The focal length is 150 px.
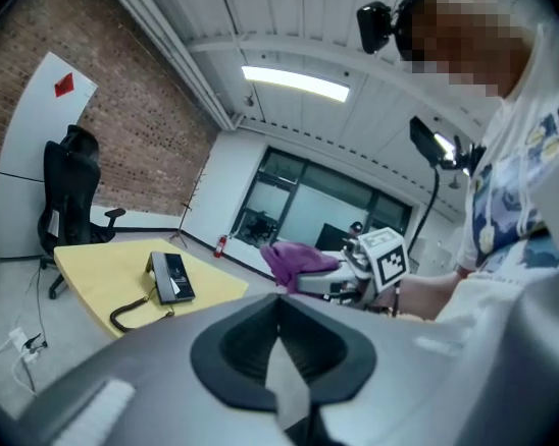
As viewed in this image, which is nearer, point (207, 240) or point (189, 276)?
point (189, 276)

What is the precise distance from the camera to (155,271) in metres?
0.375

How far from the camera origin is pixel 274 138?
9.126ft

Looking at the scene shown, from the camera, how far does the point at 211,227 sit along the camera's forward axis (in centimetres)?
284.6

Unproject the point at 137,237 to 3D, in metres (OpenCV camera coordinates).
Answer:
(-2.049, 0.221, 1.736)

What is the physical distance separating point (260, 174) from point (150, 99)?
2310mm

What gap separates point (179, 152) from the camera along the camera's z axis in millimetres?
2147

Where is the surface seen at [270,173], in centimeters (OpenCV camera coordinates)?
(-17.8, -104.0, 313.9)

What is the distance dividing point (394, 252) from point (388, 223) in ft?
11.175

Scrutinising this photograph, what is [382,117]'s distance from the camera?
151.2 cm

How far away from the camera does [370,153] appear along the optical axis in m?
2.339

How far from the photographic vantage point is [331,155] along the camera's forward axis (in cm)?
261.2

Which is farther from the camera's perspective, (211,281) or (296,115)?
(296,115)

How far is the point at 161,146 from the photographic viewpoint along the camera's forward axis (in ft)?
5.873

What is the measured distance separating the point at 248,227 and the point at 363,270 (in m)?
2.957

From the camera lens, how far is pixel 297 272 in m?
0.215

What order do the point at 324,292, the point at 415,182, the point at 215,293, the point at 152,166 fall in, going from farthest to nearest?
the point at 415,182 > the point at 152,166 > the point at 215,293 > the point at 324,292

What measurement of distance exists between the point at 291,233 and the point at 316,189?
1.028 m

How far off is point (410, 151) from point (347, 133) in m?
1.008

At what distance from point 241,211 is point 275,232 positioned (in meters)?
0.828

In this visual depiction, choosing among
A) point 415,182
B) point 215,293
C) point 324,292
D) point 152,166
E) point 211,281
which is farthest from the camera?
point 415,182

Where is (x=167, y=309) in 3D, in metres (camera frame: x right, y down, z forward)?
(-0.309, 0.242, 0.339)

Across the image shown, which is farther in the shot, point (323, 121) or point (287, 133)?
point (287, 133)
